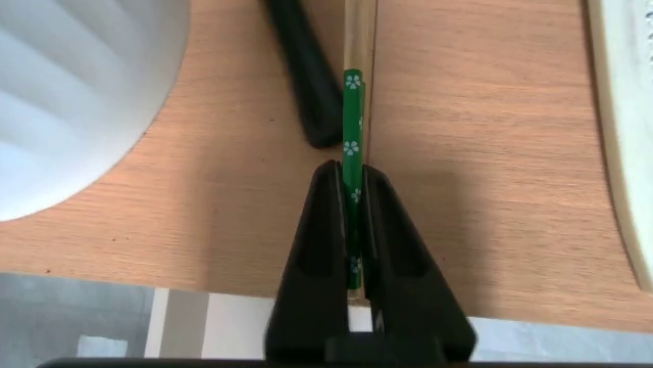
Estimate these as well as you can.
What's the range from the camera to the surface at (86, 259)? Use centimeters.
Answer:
Around 13.3 centimeters.
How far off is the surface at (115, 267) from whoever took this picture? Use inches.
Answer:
Around 5.2 inches.
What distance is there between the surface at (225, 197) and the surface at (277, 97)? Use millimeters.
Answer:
Around 49 millimeters.
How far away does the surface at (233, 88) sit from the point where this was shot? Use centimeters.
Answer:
Around 14.8 centimeters.
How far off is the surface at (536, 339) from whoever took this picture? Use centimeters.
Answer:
Around 82.1 centimeters.
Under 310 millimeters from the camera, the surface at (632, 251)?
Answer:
Yes.
